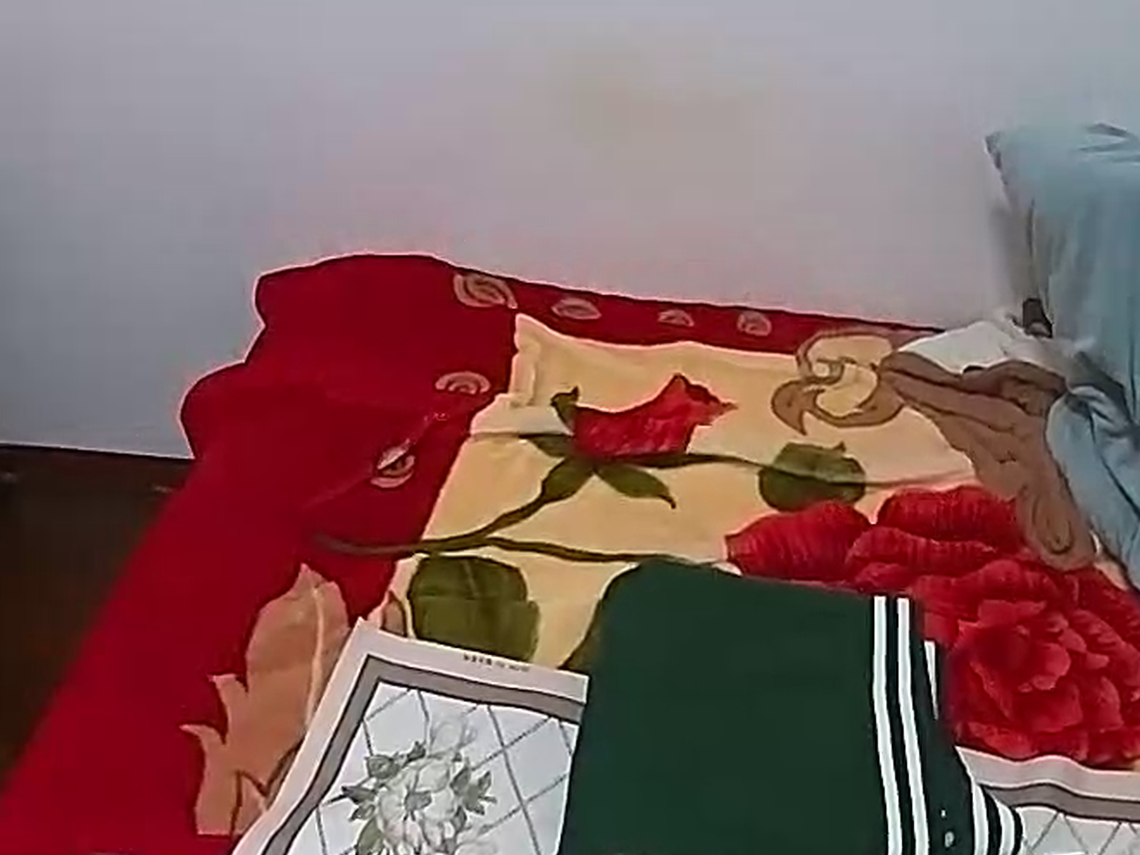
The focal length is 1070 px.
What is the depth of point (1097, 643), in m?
0.875
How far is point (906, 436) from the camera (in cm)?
108.4
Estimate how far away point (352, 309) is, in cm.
123.1
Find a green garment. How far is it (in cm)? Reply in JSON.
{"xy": [761, 752], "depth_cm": 74.3}
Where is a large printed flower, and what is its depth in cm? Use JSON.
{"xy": [1058, 659], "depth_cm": 86.2}
